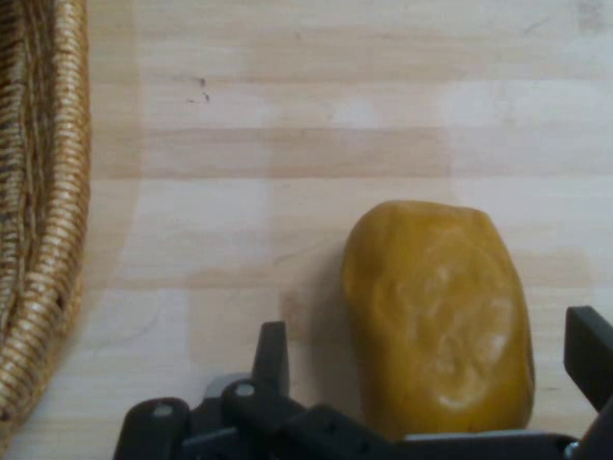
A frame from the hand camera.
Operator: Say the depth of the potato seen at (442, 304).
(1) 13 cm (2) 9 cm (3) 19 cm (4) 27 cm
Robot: (3) 19 cm
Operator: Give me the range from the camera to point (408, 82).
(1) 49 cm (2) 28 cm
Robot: (2) 28 cm
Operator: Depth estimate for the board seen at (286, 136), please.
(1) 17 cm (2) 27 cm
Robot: (2) 27 cm
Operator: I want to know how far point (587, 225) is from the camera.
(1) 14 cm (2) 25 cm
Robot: (2) 25 cm
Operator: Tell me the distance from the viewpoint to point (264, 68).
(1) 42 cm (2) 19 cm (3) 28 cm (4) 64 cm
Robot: (3) 28 cm
